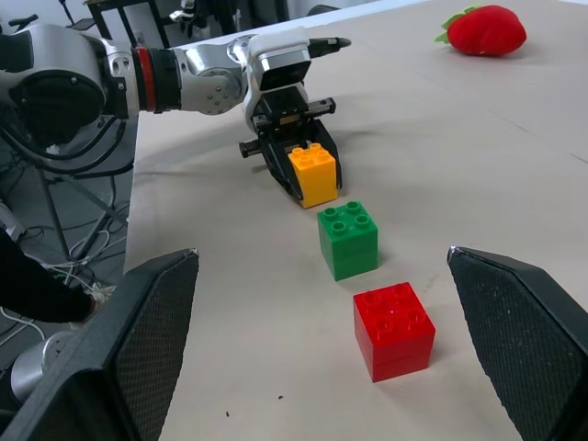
Operator: Along the viewing direction, how far away is point [288, 82]? Answer in cm.
Robot: 31.8 cm
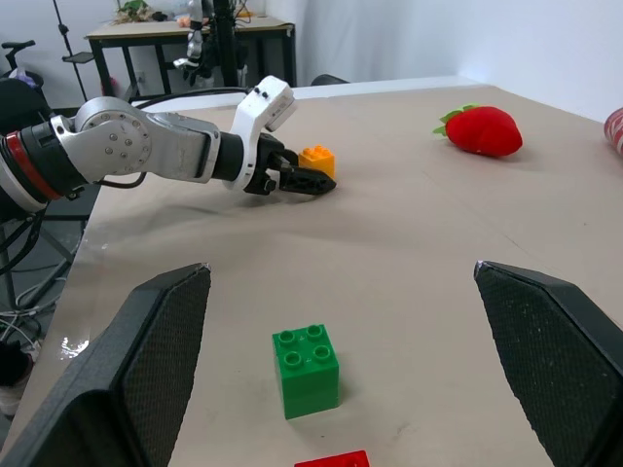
Operator: Along the viewing direction, how far away is point [498, 75]? Answer in cm.
Robot: 81.8 cm
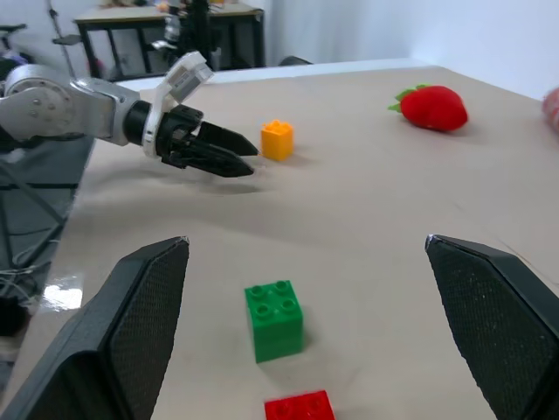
Operator: Along the viewing direction, how far away is point [183, 226]? Answer in cm.
Robot: 32.8 cm
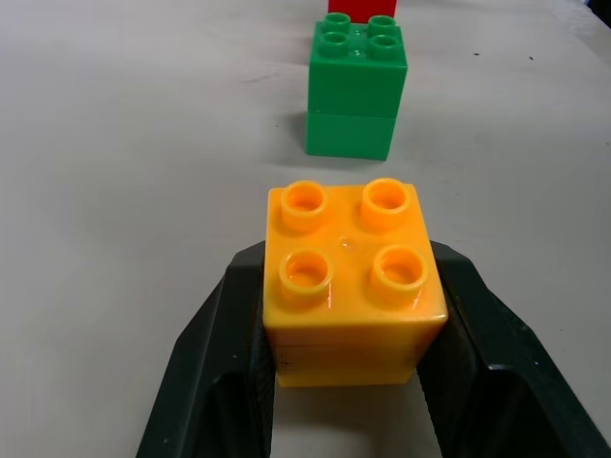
Operator: Along the viewing direction, how far away is point [283, 163]? Answer in cm.
Robot: 15.8 cm
